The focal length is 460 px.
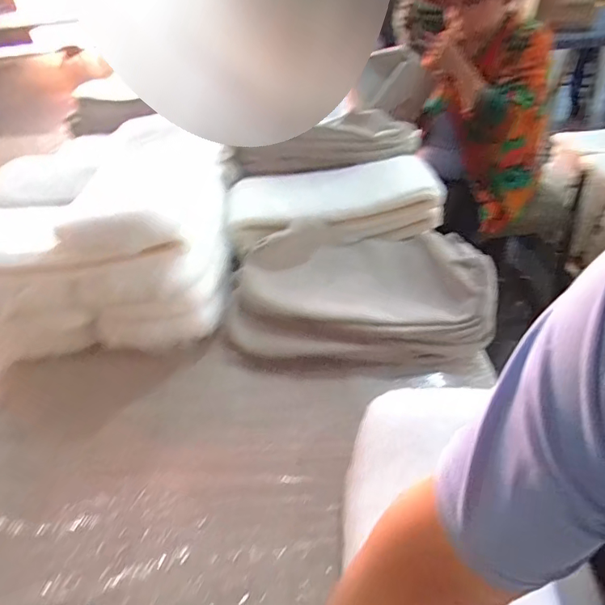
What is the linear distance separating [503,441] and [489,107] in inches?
54.02

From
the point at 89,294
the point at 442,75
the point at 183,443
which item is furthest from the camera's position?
the point at 442,75

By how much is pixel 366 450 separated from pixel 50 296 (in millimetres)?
580

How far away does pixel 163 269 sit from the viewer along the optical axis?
797mm

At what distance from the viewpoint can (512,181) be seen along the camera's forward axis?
1.581m

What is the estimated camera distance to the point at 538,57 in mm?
1280

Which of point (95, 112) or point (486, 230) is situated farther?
point (486, 230)

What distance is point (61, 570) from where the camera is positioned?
588 mm

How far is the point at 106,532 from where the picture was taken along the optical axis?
2.040 feet

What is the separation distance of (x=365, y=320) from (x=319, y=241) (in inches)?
10.22

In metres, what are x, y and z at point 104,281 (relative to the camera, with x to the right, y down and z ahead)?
(-0.340, -0.035, 0.792)

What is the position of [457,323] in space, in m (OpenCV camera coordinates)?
(0.259, 0.036, 0.771)

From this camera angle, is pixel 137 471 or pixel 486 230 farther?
pixel 486 230

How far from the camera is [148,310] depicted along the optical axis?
82.6 centimetres

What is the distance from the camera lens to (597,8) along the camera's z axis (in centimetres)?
197.5

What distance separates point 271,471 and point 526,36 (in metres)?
1.271

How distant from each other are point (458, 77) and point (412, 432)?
123.2 cm

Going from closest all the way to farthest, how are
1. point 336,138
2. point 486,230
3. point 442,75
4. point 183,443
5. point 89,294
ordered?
point 183,443
point 89,294
point 336,138
point 442,75
point 486,230

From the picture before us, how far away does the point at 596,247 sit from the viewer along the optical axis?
5.794ft

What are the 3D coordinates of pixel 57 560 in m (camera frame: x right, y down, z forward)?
(-0.319, 0.335, 0.599)

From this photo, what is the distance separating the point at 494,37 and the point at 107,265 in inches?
64.74

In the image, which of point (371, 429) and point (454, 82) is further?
point (454, 82)

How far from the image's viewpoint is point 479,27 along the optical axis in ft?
4.891
